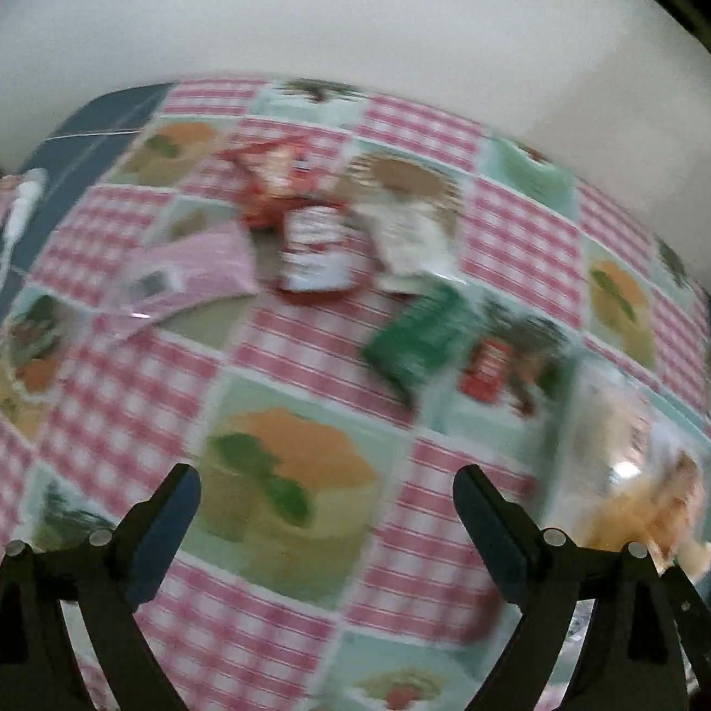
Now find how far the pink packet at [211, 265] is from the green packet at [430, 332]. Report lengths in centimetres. Roughly 13.6 centimetres in a straight line.
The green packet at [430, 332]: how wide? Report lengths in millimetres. My estimate is 39 millimetres.
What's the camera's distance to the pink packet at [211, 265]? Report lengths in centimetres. Roughly 19.0 centimetres from the viewpoint.
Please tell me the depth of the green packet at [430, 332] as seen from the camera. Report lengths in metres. The camera is 0.185 metres from the green packet at [430, 332].
